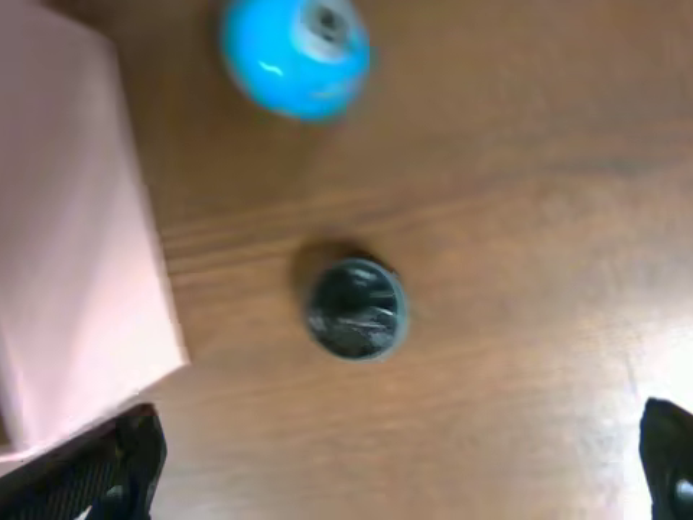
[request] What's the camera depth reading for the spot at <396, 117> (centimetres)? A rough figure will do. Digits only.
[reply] 24
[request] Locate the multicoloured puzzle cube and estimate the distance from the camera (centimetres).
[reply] not in view
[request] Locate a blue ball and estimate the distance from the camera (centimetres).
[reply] <296, 54>, 19 cm
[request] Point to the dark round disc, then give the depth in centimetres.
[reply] <357, 306>, 23 cm
